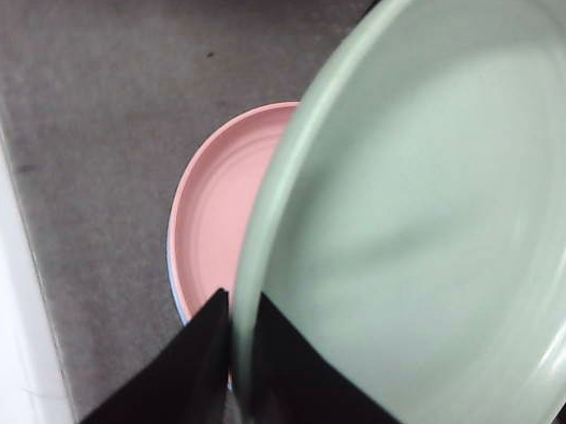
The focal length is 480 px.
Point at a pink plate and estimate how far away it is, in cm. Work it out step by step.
Pixel: (223, 173)
Edge pixels: (179, 314), (249, 111)
Apparent size = sqrt((249 - 179)**2 + (314 - 111)**2) = 215 px
True size ~ 13.2 cm
Distance from the camera = focal length * true size / apparent size = 480 * 13.2 / 215 = 29.5 cm
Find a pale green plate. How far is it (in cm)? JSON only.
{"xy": [410, 238], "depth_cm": 14.4}
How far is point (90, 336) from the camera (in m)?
0.27
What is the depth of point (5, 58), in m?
0.32
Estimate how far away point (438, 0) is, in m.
0.12
